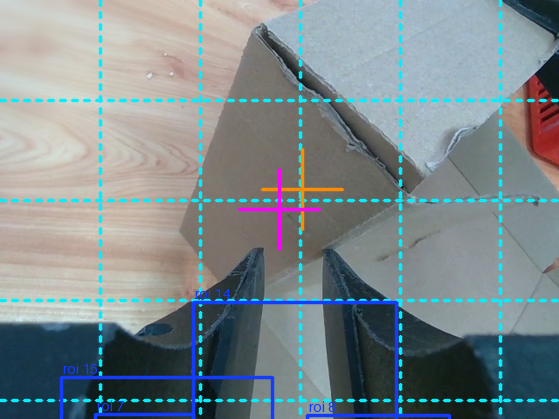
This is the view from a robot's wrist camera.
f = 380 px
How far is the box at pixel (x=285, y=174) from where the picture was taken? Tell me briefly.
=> Approximately 13.7 centimetres.
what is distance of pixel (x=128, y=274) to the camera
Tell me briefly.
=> Depth: 23.6 centimetres.
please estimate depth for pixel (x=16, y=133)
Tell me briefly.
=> Maybe 24.1 centimetres.
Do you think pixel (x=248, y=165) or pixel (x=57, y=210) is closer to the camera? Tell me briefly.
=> Looks like pixel (x=248, y=165).
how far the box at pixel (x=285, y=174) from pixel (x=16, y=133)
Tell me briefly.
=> It comes to 19.9 centimetres.
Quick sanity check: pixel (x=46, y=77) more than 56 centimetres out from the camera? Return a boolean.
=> false
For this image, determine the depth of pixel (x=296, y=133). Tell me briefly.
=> I'd say 12.1 centimetres.
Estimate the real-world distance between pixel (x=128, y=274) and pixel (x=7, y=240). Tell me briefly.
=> That's roughly 6.8 centimetres.
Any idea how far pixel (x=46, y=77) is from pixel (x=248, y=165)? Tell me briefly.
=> 19.3 centimetres or so.
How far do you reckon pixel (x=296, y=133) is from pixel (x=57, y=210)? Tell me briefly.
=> They're about 18.1 centimetres apart.
